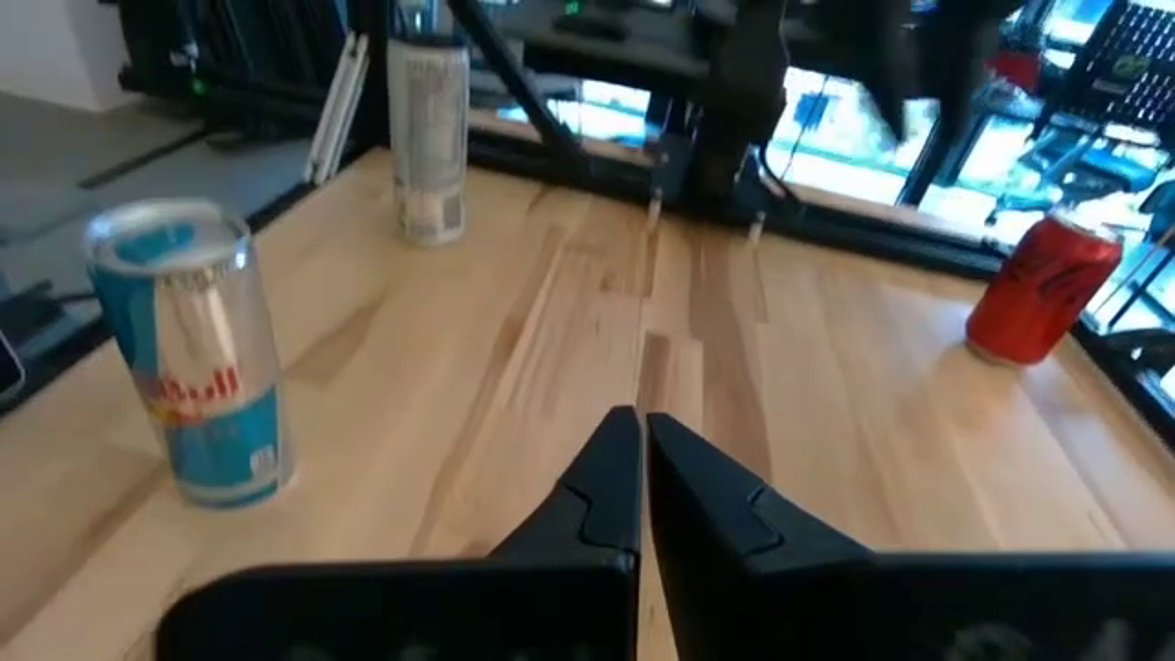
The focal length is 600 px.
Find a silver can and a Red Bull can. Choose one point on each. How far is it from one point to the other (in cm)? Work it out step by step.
Silver can: pixel (428, 138), depth: about 43.7 cm
Red Bull can: pixel (190, 347), depth: about 22.2 cm
Gap across the image: about 15.1 cm
Depth gap = 43.7 - 22.2 = 21.5 cm
Distance = sqrt(gap across the image^2 + depth gap^2) = sqrt(15.1^2 + 21.5^2) = 26.3 cm
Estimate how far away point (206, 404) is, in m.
0.238
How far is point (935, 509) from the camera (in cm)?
35.9
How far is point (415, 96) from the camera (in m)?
0.418
